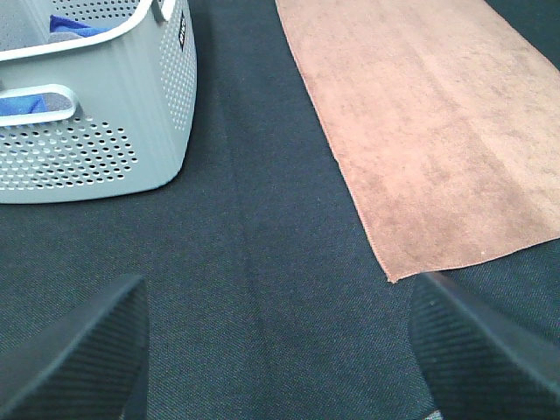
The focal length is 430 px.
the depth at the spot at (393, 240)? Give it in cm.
Estimated at 41.8 cm.

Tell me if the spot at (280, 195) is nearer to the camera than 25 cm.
No

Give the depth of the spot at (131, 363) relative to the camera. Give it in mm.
About 108 mm from the camera.

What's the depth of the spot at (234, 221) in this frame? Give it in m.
Roughly 0.442 m.

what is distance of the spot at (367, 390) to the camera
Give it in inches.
The depth is 13.1 in.

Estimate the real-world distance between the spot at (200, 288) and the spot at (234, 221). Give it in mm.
78 mm

